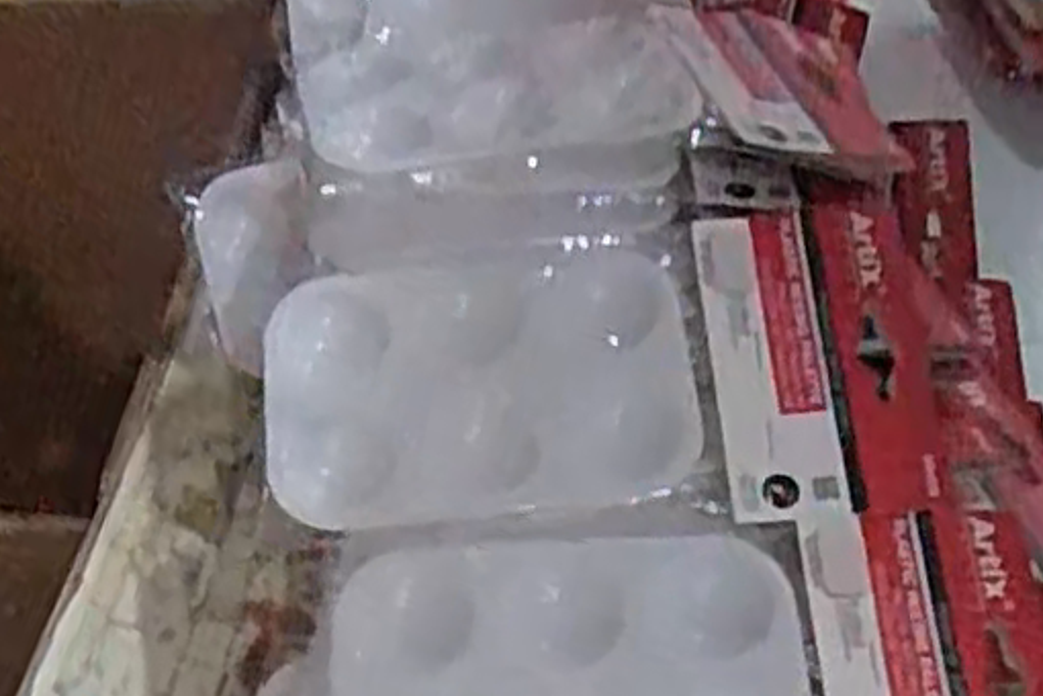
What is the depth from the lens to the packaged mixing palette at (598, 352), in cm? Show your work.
Opposite edges: (265, 407), (931, 394)
Real span across the view ≈ 19.9 cm
Span in the image = √((931 - 265)² + (407 - 394)²) = 666 px
Focal length ≈ 1320 px
Distance = focal length · real span / span in the image = 1320 · 19.9 / 666 = 39.4 cm
